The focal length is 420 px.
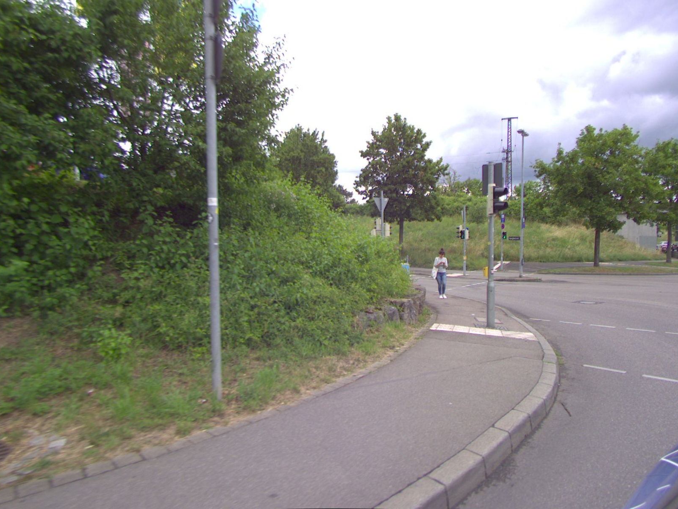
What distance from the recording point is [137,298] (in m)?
4.97

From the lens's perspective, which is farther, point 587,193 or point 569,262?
point 569,262

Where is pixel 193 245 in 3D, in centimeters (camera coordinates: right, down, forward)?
(-210, -13, 605)

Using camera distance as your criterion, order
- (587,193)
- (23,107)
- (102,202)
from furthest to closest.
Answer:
(587,193)
(102,202)
(23,107)

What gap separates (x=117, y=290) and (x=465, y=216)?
24052 mm

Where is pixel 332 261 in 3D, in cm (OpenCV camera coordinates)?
(-11, 12, 728)

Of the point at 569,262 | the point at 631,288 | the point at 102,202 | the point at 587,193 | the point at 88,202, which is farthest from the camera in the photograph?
the point at 569,262

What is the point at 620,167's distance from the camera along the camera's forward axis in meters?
29.5

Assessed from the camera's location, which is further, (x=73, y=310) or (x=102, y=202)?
(x=102, y=202)

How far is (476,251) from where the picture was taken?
35.2 meters

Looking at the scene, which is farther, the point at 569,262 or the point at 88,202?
the point at 569,262

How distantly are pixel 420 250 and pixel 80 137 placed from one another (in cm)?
3584

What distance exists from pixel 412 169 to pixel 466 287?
16.8 meters

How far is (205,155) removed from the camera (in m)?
6.10

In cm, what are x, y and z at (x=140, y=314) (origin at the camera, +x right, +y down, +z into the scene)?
(-224, 65, 475)

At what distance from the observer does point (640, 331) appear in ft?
27.7

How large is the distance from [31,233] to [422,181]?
32908mm

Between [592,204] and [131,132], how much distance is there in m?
31.1

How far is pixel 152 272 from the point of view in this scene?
17.1 ft

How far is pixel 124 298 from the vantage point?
5.09 meters

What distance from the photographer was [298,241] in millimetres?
7378

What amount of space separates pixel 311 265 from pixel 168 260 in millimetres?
2282

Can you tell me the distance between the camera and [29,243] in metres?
4.67
